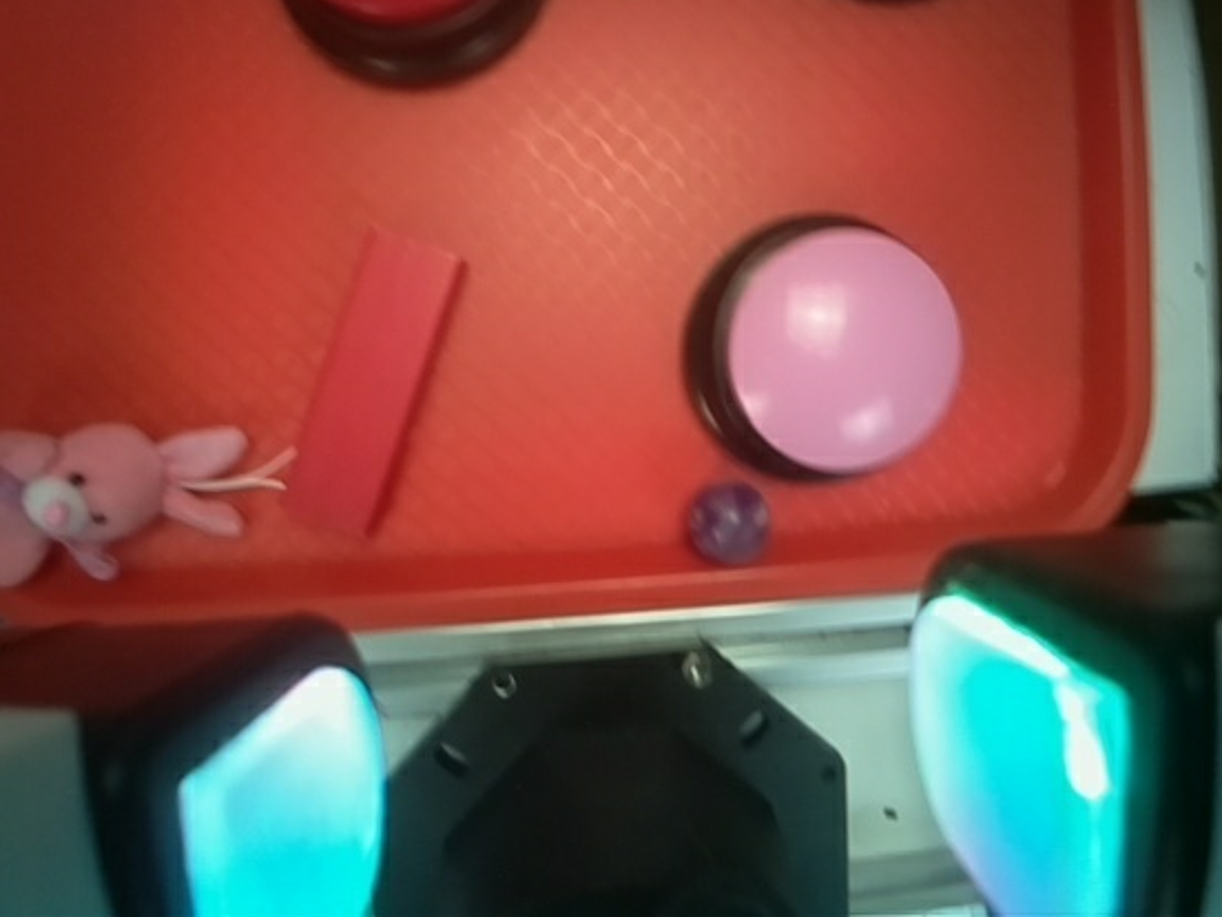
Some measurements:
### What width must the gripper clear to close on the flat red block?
3.0 centimetres

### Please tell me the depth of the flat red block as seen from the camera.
21.6 centimetres

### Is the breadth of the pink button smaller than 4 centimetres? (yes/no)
No

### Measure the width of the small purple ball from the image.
2.5 centimetres

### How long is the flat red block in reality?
9.1 centimetres

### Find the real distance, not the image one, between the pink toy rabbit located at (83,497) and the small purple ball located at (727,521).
18.6 centimetres

